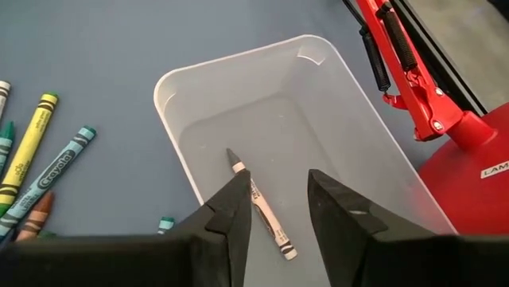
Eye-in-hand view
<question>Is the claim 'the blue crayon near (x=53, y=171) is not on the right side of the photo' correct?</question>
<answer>Yes.</answer>
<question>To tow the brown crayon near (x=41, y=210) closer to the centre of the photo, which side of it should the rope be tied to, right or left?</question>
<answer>Right.</answer>
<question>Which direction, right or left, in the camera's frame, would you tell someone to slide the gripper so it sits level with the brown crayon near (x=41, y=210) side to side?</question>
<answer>Left.</answer>
